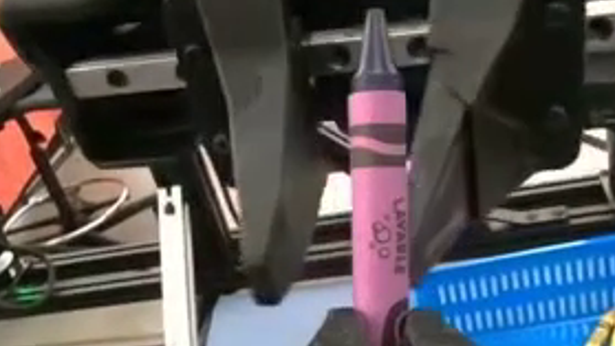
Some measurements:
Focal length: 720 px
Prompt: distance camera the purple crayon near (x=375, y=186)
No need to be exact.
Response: The depth is 10 cm.

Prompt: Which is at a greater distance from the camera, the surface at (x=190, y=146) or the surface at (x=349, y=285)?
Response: The surface at (x=349, y=285) is deeper.

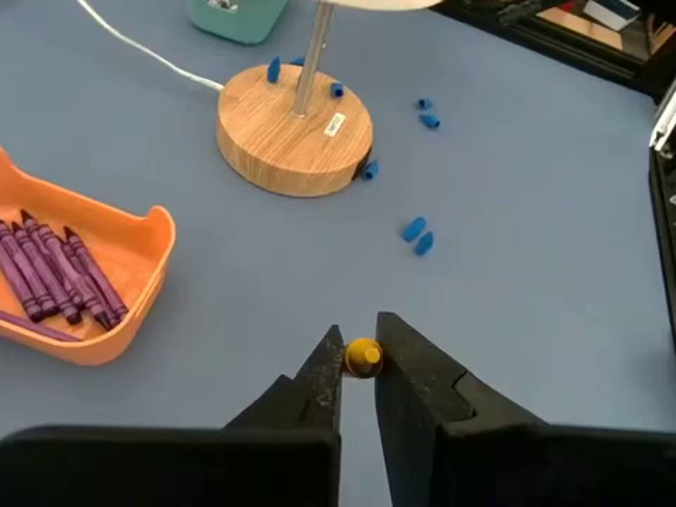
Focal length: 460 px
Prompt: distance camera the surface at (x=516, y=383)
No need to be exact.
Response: The depth is 35 cm.

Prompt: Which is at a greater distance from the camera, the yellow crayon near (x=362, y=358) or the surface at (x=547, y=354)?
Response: The surface at (x=547, y=354) is deeper.

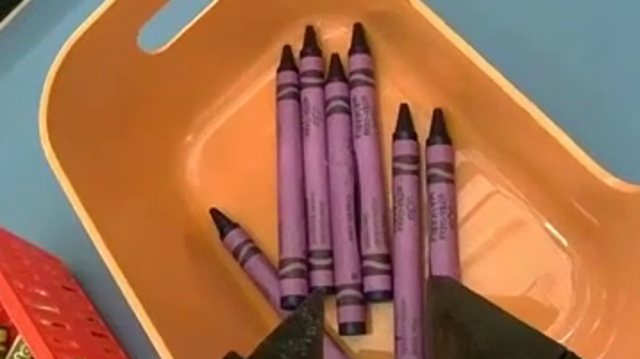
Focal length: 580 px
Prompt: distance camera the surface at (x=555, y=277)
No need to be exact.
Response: The depth is 16 cm.

